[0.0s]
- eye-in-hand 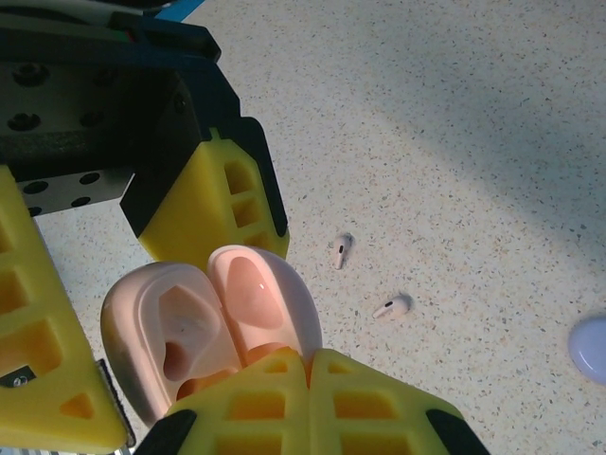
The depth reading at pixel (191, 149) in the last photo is 0.104 meters.
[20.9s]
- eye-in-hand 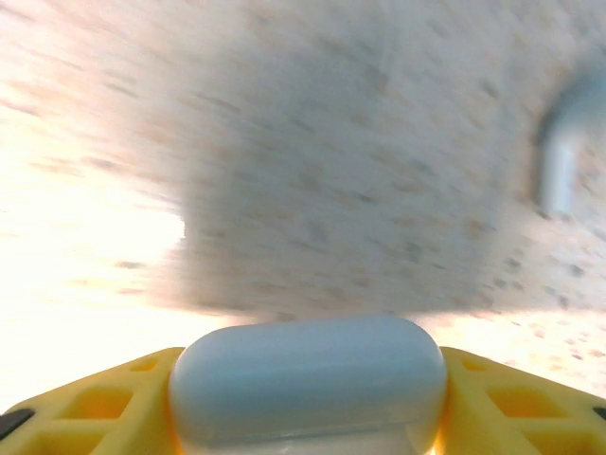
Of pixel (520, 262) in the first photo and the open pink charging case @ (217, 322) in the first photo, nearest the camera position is the open pink charging case @ (217, 322) in the first photo.
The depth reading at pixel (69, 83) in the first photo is 0.086 meters.
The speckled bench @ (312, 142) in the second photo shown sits 0.088 meters from the camera.
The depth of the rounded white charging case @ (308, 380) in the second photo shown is 0.068 meters.
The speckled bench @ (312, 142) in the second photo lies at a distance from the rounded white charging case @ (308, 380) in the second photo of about 0.052 meters.
